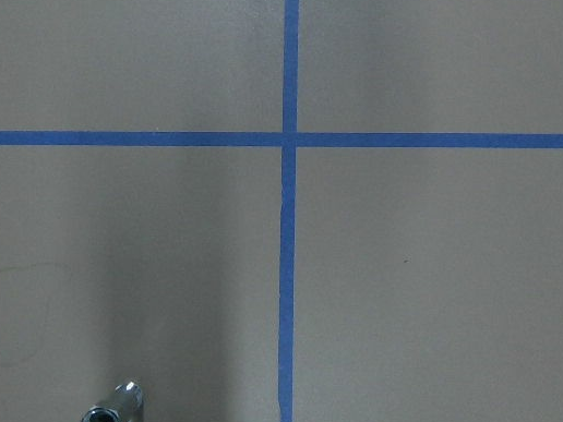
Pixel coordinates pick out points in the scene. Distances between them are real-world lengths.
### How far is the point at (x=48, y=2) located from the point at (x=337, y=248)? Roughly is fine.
I get 27 cm.

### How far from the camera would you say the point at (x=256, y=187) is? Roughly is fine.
Depth: 35 cm.

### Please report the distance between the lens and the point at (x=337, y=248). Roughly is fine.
35 cm or so.

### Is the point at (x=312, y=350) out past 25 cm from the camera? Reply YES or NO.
YES

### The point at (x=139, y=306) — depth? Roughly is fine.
The camera is 35 cm from the point at (x=139, y=306).

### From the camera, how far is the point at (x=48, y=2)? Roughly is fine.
Close to 35 cm.

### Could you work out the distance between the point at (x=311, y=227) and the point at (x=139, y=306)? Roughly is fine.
They're about 13 cm apart.

